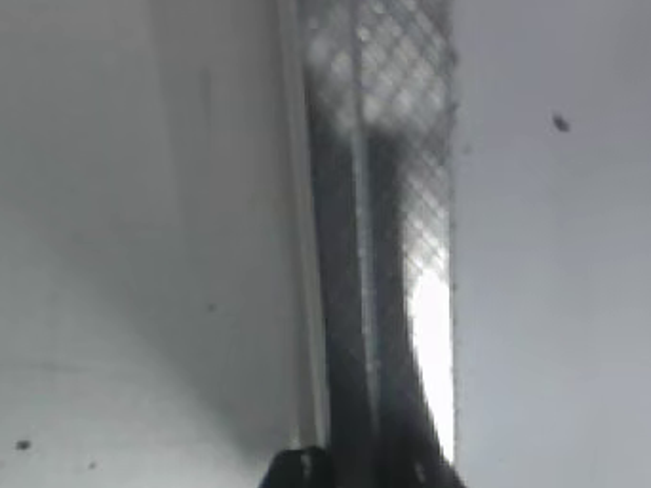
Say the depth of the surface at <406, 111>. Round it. 11cm.
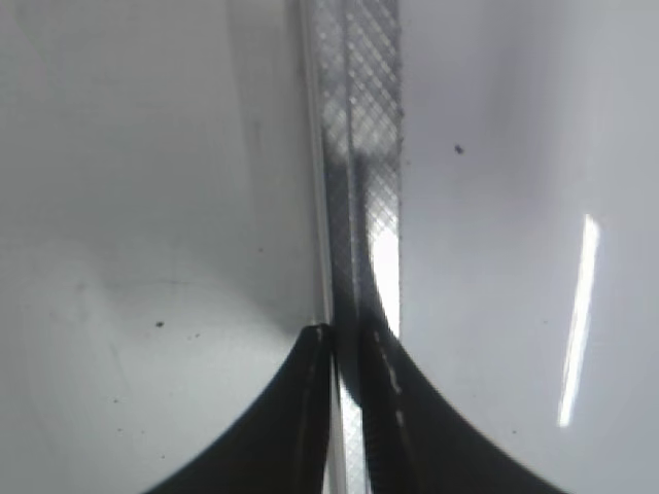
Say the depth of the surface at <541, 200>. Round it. 11cm.
